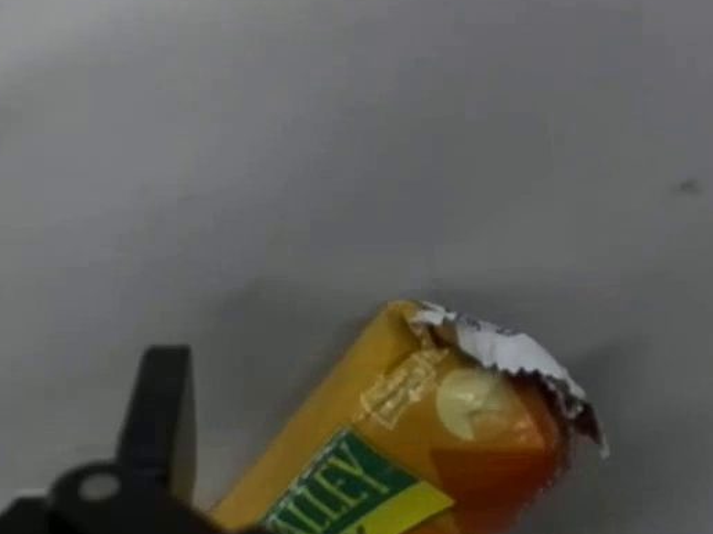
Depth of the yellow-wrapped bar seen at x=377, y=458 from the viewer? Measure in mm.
178 millimeters
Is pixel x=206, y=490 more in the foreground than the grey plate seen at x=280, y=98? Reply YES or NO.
NO
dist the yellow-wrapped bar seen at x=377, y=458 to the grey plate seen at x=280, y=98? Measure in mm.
66 millimeters
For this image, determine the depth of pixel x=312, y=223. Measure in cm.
18.8 centimeters
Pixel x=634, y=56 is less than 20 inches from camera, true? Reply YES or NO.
YES
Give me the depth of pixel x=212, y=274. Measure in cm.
19.2 centimeters
